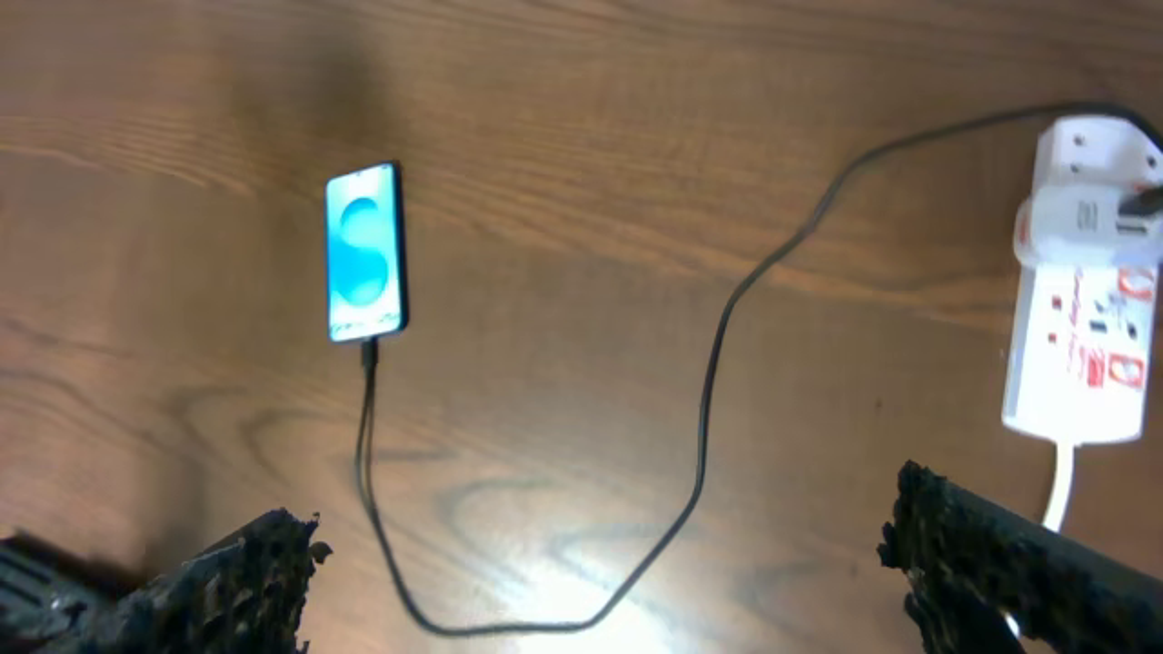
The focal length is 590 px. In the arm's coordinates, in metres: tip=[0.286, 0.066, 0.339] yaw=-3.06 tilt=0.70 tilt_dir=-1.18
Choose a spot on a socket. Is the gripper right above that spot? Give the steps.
Socket: at (1091, 289)
Where the gripper would land: (697, 480)
Offset right in the image: about 0.243 m
Offset up in the image: about 0.117 m
Image right, in the arm's axes = (cos(yaw), sin(yaw)) = (cos(-3.06), sin(-3.06)) = (-0.997, -0.082)
Image up, in the arm's axes = (-sin(yaw), cos(yaw)) = (0.082, -0.997)
Move = offset right * image right + offset up * image up = 0.243 * (-0.997, -0.082) + 0.117 * (0.082, -0.997) = (-0.233, -0.137) m
Goal = tip + move = (0.286, 0.066) + (-0.233, -0.137) = (0.053, -0.071) m
Length of the move = sqrt((-0.233)^2 + (-0.137)^2) = 0.270 m
Lined up (within 0.02 m)? 0.270 >= 0.02, so no
